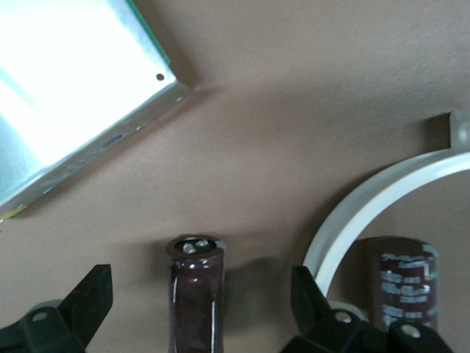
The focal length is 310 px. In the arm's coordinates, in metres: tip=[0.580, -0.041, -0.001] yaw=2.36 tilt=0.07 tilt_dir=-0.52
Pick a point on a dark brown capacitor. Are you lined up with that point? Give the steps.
Dark brown capacitor: at (196, 298)
Where the gripper would land: (201, 282)
Error right in the image: about 0.000 m
Error up in the image: about 0.001 m
Image right, in the arm's axes = (cos(yaw), sin(yaw)) = (cos(2.36), sin(2.36)) = (-0.710, 0.704)
Image up, in the arm's axes = (-sin(yaw), cos(yaw)) = (-0.704, -0.710)
Move = error right * image right + error up * image up = 0.000 * (-0.710, 0.704) + 0.001 * (-0.704, -0.710) = (-0.001, -0.001) m
New position = tip + move = (0.580, -0.041) + (-0.001, -0.001) = (0.579, -0.042) m
Length of the move = sqrt((-0.001)^2 + (-0.001)^2) = 0.001 m
Lined up (within 0.02 m)? 0.001 < 0.02, so yes
